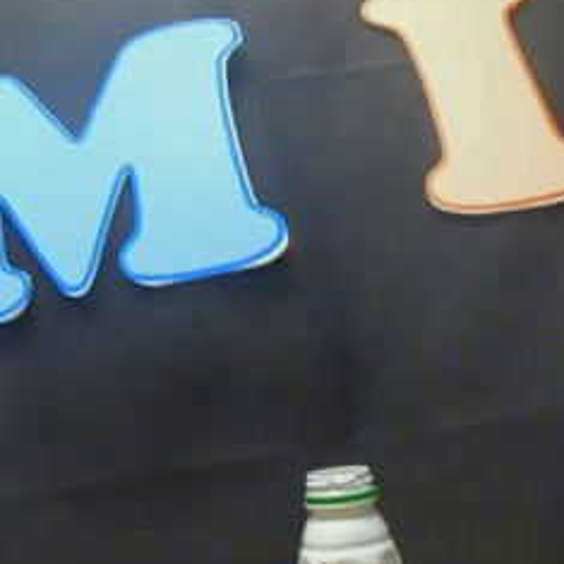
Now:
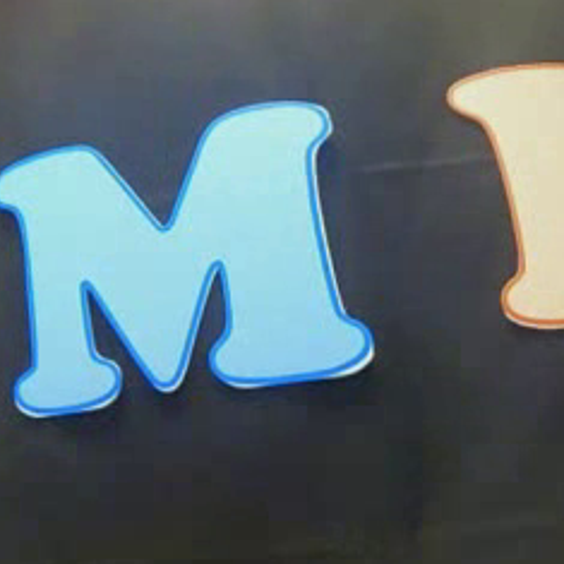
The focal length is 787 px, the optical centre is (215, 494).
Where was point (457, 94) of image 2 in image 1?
[370, 8]
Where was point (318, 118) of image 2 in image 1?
[227, 31]
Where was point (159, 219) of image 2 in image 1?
[73, 133]
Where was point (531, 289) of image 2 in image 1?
[455, 176]
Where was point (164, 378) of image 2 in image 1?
[73, 282]
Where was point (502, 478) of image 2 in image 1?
[441, 375]
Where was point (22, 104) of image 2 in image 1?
out of view
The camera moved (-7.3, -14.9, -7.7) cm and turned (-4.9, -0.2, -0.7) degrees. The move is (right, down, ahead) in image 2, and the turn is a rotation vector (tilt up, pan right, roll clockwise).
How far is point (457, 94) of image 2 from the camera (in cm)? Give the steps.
In image 1: (370, 8)
Lens distortion: too large to triangulate
Depth ≈ 63.8 cm
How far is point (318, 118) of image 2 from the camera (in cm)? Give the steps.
In image 1: (227, 31)
Lens distortion: too large to triangulate
Depth ≈ 66.7 cm
